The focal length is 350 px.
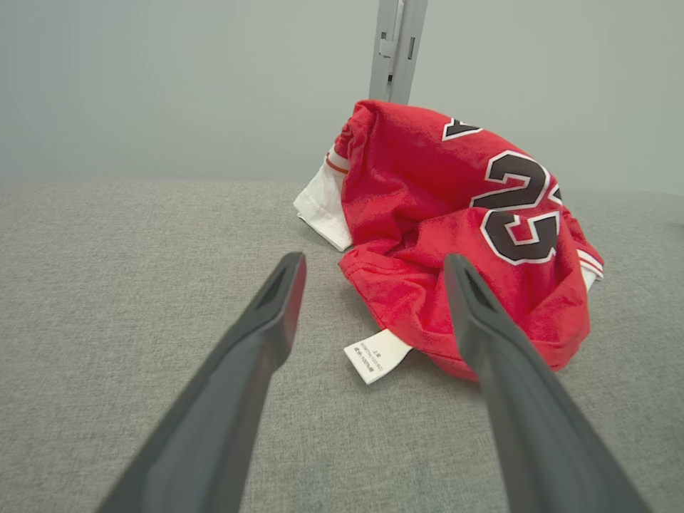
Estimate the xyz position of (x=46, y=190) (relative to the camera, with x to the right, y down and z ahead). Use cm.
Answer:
(-29.8, -6.7, 35.8)

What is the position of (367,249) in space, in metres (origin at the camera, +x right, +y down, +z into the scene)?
(0.020, -0.006, 0.265)

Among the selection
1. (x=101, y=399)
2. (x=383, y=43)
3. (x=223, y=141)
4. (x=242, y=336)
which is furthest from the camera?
(x=223, y=141)

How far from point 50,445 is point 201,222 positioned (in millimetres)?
189

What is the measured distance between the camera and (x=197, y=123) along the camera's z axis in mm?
629

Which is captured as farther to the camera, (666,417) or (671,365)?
(671,365)

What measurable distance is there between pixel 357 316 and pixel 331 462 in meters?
0.090

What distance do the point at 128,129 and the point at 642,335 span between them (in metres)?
0.766

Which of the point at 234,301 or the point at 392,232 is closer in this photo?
the point at 234,301

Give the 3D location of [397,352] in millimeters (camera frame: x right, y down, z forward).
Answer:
(32, 54, 197)

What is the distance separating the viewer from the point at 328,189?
0.276 m

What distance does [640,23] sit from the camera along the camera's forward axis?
58.9cm

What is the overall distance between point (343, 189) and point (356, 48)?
435 mm

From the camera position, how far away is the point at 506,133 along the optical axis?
70.3 centimetres

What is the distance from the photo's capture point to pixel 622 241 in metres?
0.348

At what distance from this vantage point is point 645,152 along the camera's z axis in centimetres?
76.5

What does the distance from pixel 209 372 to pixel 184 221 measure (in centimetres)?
27.3

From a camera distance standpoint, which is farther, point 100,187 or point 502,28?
point 502,28

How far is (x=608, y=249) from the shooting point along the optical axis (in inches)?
12.96

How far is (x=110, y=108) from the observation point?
0.597 m

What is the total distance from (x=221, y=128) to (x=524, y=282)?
59.4 centimetres

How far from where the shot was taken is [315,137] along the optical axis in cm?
66.8

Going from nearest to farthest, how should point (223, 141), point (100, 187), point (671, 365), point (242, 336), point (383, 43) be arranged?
point (242, 336)
point (671, 365)
point (100, 187)
point (383, 43)
point (223, 141)
